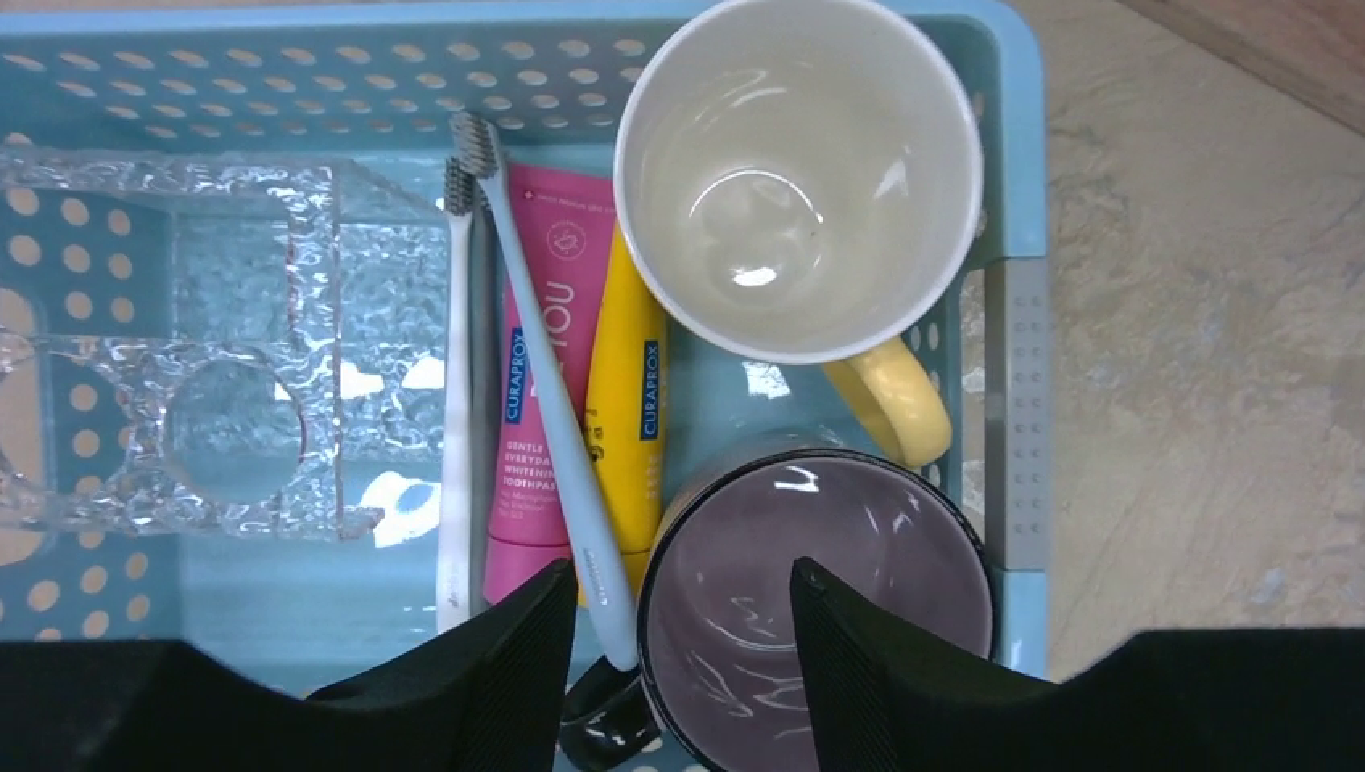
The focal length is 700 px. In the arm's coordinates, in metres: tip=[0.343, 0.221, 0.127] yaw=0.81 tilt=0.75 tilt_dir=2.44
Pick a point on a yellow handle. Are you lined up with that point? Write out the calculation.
Yellow handle: pixel (889, 369)
Spot straight below the gripper: (689, 542)
Error right in the picture: about 0.047 m
Error up in the picture: about 0.042 m
Picture right, in the arm's axes = (cos(yaw), sin(yaw)) = (cos(0.81), sin(0.81)) = (0.689, 0.724)
Picture up, in the arm's axes = (-sin(yaw), cos(yaw)) = (-0.724, 0.689)
Move = error right * picture right + error up * picture up = 0.047 * (0.689, 0.724) + 0.042 * (-0.724, 0.689) = (0.002, 0.063) m
Goal = tip + move = (0.343, 0.221) + (0.002, 0.063) = (0.345, 0.284) m
Length of the move = sqrt(0.002^2 + 0.063^2) = 0.063 m
Lined up (within 0.02 m)? 0.063 >= 0.02, so no
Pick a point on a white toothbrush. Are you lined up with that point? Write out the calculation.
White toothbrush: pixel (599, 563)
Spot straight below the gripper: (689, 542)
Error right in the picture: about -0.031 m
Error up in the picture: about -0.016 m
Picture right, in the arm's axes = (cos(yaw), sin(yaw)) = (cos(0.81), sin(0.81)) = (0.689, 0.724)
Picture up, in the arm's axes = (-sin(yaw), cos(yaw)) = (-0.724, 0.689)
Move = error right * picture right + error up * picture up = -0.031 * (0.689, 0.724) + (-0.016) * (-0.724, 0.689) = (-0.010, -0.033) m
Goal = tip + move = (0.343, 0.221) + (-0.010, -0.033) = (0.333, 0.188) m
Length of the move = sqrt((-0.010)^2 + (-0.033)^2) = 0.034 m
Lined up (within 0.02 m)? 0.034 >= 0.02, so no
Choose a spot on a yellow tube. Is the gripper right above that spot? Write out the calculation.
Yellow tube: pixel (628, 377)
Spot straight below the gripper: (689, 542)
Error right in the picture: about -0.022 m
Error up in the picture: about 0.043 m
Picture right, in the arm's axes = (cos(yaw), sin(yaw)) = (cos(0.81), sin(0.81)) = (0.689, 0.724)
Picture up, in the arm's axes = (-sin(yaw), cos(yaw)) = (-0.724, 0.689)
Move = error right * picture right + error up * picture up = -0.022 * (0.689, 0.724) + 0.043 * (-0.724, 0.689) = (-0.046, 0.014) m
Goal = tip + move = (0.343, 0.221) + (-0.046, 0.014) = (0.297, 0.235) m
Length of the move = sqrt((-0.046)^2 + 0.014^2) = 0.048 m
Lined up (within 0.02 m)? 0.048 >= 0.02, so no
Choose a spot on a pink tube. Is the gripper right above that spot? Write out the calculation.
Pink tube: pixel (560, 200)
Spot straight below the gripper: (689, 542)
Error right in the picture: about -0.047 m
Error up in the picture: about 0.104 m
Picture right, in the arm's axes = (cos(yaw), sin(yaw)) = (cos(0.81), sin(0.81)) = (0.689, 0.724)
Picture up, in the arm's axes = (-sin(yaw), cos(yaw)) = (-0.724, 0.689)
Move = error right * picture right + error up * picture up = -0.047 * (0.689, 0.724) + 0.104 * (-0.724, 0.689) = (-0.108, 0.038) m
Goal = tip + move = (0.343, 0.221) + (-0.108, 0.038) = (0.235, 0.259) m
Length of the move = sqrt((-0.108)^2 + 0.038^2) = 0.114 m
Lined up (within 0.02 m)? 0.114 >= 0.02, so no
